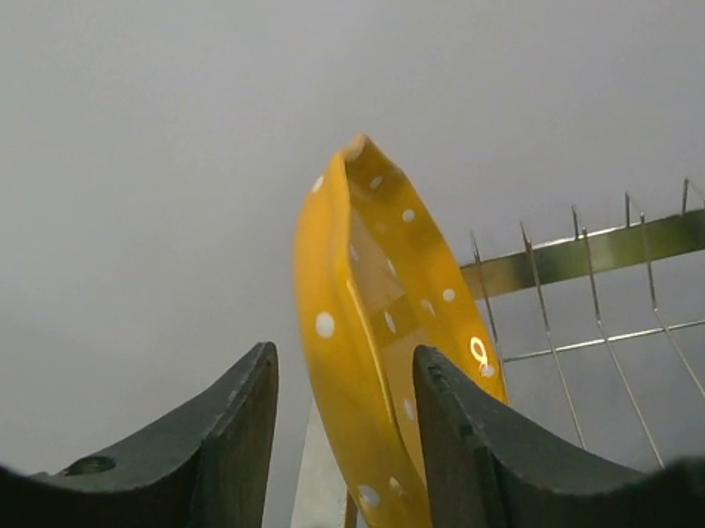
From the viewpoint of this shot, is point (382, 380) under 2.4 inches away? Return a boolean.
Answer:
false
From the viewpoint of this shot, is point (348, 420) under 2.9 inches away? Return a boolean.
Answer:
false
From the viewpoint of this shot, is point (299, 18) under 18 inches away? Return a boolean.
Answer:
true
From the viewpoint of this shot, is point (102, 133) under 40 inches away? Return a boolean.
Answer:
true
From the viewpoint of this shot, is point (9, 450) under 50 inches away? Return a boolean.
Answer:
true
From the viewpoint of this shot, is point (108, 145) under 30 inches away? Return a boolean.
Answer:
true
